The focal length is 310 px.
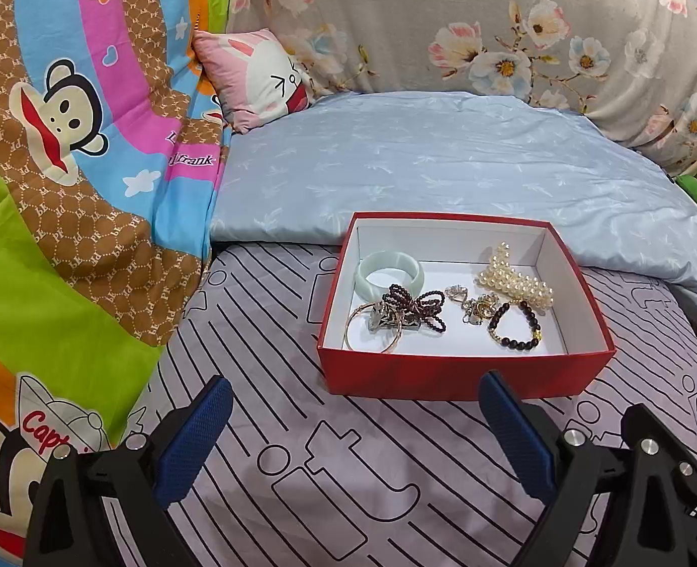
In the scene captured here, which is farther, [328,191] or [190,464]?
[328,191]

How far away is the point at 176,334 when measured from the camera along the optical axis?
296 mm

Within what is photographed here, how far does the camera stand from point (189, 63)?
0.581m

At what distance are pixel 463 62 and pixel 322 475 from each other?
3.643ft

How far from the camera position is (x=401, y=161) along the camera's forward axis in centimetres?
49.5

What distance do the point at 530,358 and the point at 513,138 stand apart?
2.163 feet

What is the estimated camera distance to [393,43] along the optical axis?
0.769m

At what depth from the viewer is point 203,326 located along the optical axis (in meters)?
0.307

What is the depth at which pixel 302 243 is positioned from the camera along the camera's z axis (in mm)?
398

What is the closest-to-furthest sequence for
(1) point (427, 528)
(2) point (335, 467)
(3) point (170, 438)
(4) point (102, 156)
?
(3) point (170, 438) < (1) point (427, 528) < (2) point (335, 467) < (4) point (102, 156)

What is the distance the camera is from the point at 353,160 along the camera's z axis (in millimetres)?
506

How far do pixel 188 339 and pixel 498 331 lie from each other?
315 mm

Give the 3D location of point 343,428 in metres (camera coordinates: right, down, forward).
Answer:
(-0.004, 0.111, 0.221)

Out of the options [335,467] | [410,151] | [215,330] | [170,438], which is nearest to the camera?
[170,438]

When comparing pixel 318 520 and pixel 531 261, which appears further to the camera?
pixel 531 261

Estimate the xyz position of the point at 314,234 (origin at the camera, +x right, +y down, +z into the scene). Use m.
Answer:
(-0.042, -0.059, 0.371)

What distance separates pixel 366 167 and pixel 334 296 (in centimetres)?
30.5

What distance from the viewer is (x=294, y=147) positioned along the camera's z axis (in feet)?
1.928

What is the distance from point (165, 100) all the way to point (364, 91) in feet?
2.253

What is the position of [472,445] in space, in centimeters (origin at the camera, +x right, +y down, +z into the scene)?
(9.3, 12.2, 19.6)

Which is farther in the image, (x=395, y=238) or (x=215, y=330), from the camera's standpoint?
(x=395, y=238)

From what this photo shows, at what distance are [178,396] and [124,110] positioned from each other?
490mm

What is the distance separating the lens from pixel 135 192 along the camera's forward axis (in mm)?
358
